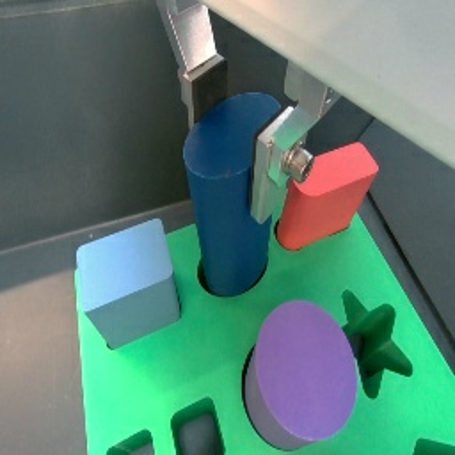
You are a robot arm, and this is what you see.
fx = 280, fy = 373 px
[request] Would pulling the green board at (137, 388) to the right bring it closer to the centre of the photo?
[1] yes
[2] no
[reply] 1
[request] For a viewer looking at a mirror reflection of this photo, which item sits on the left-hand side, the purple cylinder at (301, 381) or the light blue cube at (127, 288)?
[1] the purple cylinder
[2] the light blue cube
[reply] 1
